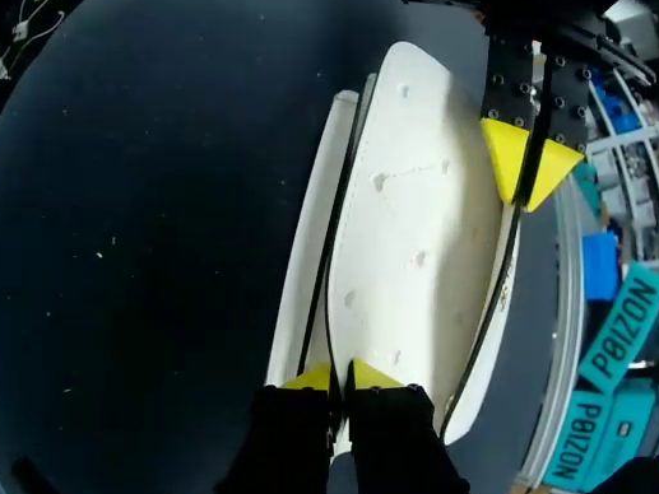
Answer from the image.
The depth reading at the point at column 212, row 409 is 4.2 inches.
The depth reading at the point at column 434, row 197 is 4.9 inches.
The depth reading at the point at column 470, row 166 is 5.5 inches.
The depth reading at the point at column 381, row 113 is 4.3 inches.
